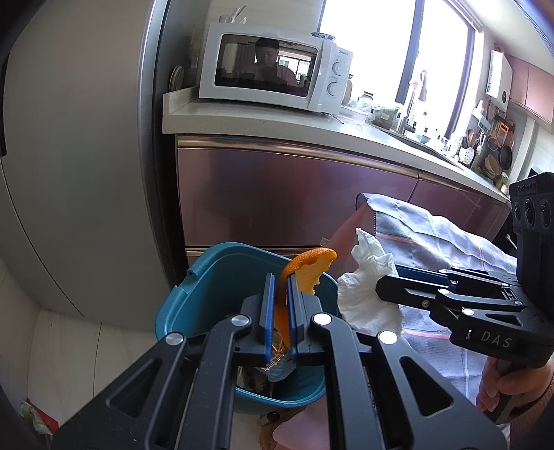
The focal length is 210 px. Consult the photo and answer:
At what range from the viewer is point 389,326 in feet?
0.414

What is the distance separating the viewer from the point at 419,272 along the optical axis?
136 millimetres

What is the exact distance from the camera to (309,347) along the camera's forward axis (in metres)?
0.066

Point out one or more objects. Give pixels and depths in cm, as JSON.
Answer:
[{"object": "teal bin", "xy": [194, 298], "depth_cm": 23.9}]

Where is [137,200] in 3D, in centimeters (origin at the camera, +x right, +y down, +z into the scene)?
(-28.6, -4.5, 36.0)

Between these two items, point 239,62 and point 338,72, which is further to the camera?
point 338,72

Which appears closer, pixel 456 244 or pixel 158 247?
pixel 456 244

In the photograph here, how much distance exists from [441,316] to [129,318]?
909mm

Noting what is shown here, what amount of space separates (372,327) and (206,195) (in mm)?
462

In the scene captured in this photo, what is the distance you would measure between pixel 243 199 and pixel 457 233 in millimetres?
512

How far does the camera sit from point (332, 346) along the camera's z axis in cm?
6.1

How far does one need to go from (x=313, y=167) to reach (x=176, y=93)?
370 millimetres

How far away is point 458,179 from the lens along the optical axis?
63.8cm

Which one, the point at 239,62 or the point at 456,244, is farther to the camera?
the point at 239,62

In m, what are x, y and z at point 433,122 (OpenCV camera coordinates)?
(1.058, -0.688, 1.055)

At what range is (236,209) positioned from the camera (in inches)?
21.11

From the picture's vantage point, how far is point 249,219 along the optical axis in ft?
1.849

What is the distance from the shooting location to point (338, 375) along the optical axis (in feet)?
0.161
